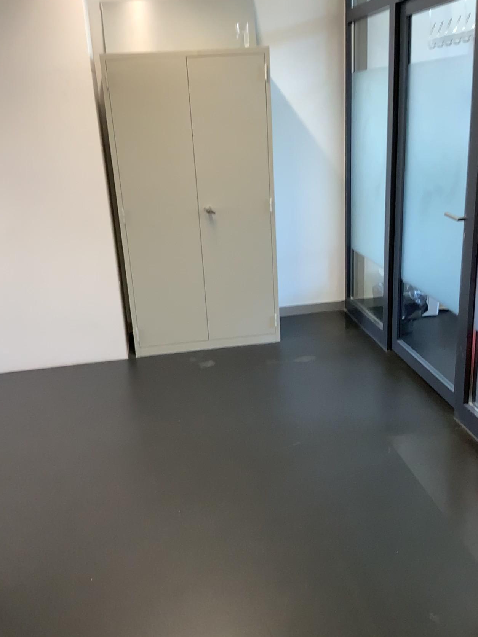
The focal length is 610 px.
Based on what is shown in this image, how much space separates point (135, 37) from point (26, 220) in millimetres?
1430

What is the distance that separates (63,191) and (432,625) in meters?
3.00

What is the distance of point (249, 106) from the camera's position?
3700 mm

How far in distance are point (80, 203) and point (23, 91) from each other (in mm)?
708

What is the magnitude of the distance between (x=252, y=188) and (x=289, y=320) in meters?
1.22

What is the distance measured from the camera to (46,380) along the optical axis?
384 centimetres

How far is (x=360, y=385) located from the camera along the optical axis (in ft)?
11.5

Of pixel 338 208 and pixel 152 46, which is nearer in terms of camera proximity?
pixel 152 46

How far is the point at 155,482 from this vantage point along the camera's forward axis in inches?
107

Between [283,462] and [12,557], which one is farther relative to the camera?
[283,462]

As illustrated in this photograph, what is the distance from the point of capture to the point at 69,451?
301cm

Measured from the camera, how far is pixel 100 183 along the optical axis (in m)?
3.76

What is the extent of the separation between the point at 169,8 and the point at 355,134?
1.53 m

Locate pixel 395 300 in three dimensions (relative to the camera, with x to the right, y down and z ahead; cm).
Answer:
(104, -12, 406)

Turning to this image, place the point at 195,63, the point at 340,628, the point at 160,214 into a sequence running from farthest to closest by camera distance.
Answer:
the point at 160,214, the point at 195,63, the point at 340,628

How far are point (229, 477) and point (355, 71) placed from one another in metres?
2.97

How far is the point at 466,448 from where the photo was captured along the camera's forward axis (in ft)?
9.29

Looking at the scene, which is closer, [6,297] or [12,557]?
[12,557]

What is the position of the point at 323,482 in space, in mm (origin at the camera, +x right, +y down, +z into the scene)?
(364, 706, 2644)

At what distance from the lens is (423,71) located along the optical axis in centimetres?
404

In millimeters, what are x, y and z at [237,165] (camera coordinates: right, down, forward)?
(-6, -962, 3812)

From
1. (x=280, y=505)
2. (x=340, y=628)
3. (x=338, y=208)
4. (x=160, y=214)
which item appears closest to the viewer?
(x=340, y=628)

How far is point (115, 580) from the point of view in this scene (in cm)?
217
